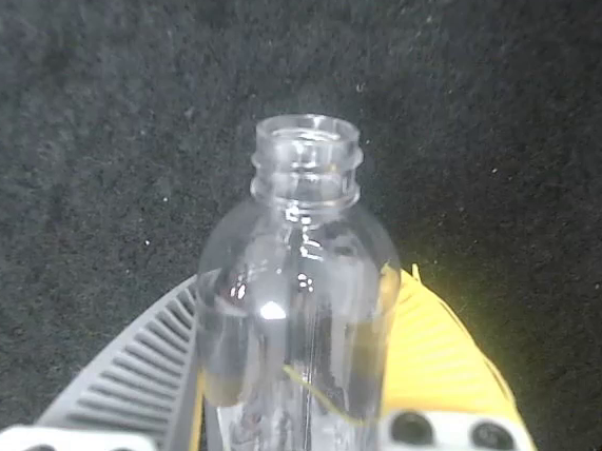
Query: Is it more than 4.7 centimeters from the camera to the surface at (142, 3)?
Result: yes
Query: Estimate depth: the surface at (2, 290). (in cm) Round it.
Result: 13 centimeters
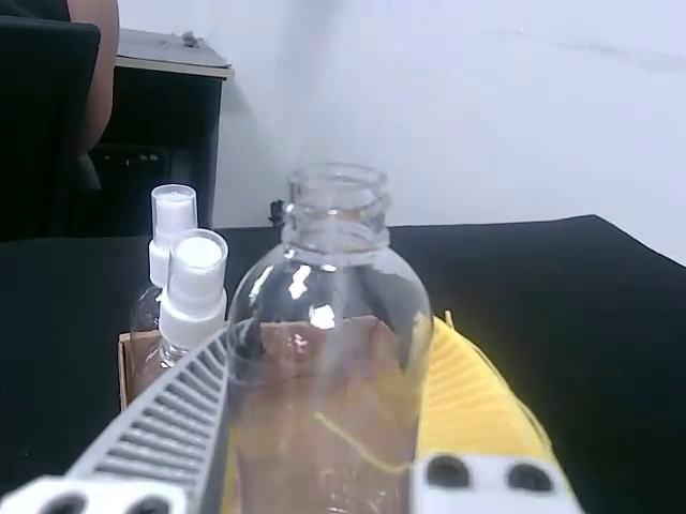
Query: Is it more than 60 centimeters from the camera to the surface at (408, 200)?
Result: yes
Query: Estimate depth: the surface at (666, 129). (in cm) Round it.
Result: 67 centimeters
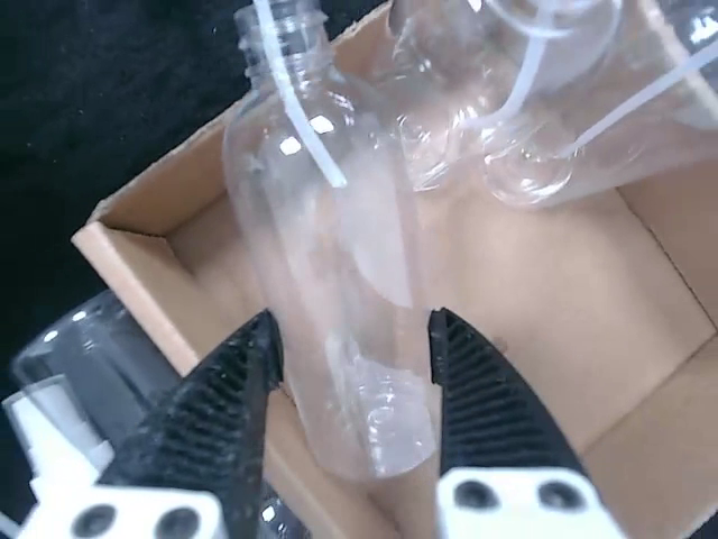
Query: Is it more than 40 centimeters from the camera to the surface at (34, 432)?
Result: no
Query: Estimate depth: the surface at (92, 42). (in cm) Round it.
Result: 17 centimeters
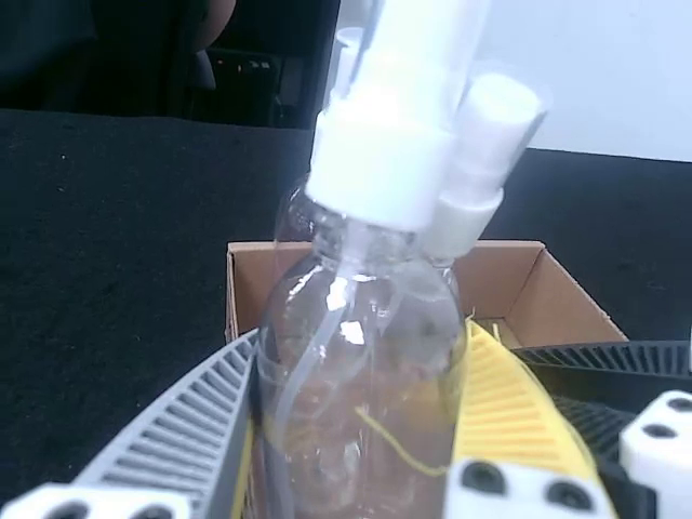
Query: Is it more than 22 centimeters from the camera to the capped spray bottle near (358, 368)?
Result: no
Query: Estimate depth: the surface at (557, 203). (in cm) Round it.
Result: 42 centimeters
